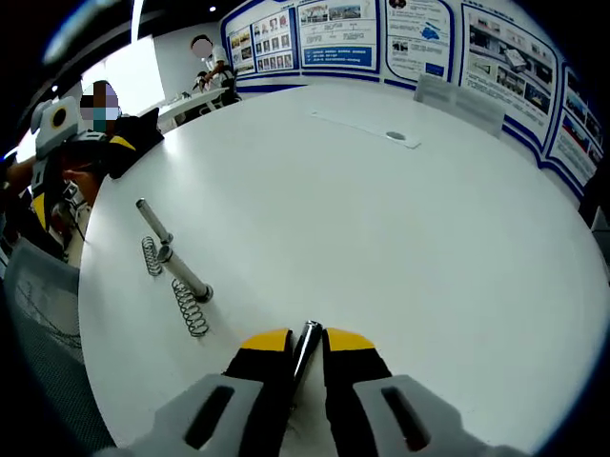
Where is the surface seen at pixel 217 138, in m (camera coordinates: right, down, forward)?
(-0.197, -0.211, 0.368)

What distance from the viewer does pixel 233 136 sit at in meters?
0.360

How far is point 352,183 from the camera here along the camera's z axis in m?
0.222

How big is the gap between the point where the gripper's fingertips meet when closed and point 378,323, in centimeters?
4.4

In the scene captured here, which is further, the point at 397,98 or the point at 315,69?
the point at 315,69

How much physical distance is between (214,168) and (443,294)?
1.074 feet

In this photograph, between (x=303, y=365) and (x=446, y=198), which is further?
(x=446, y=198)

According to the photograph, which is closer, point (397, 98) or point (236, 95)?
point (397, 98)

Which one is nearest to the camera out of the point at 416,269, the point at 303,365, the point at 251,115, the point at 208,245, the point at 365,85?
the point at 303,365

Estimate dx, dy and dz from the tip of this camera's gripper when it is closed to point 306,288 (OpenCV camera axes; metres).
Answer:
(-0.005, -0.023, 0.017)

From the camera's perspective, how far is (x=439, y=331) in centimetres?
10.9

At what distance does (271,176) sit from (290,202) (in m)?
0.059

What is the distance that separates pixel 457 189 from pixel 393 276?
18.1 centimetres

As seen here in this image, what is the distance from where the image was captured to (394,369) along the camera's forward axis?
9.8 cm

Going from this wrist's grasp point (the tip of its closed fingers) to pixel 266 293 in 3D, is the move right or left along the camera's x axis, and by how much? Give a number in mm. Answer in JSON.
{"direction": "left", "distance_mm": 35}

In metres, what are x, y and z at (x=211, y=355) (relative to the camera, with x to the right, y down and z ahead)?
(-0.067, 0.083, 0.109)

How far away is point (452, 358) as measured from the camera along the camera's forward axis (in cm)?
9.4

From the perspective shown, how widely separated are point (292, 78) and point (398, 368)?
3263 mm

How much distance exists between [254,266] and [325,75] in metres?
2.707

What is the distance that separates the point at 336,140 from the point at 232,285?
0.275 m

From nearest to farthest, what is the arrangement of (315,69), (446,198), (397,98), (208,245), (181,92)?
(208,245)
(446,198)
(397,98)
(315,69)
(181,92)

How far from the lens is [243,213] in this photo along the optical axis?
19.9 cm

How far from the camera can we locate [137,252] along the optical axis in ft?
0.567

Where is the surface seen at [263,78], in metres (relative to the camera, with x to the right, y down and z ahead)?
(-0.780, -2.735, 2.646)

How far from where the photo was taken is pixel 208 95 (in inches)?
58.60

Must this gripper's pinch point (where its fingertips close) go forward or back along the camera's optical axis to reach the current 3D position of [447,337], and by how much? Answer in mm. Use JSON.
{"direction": "back", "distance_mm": 20}

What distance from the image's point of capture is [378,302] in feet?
0.430
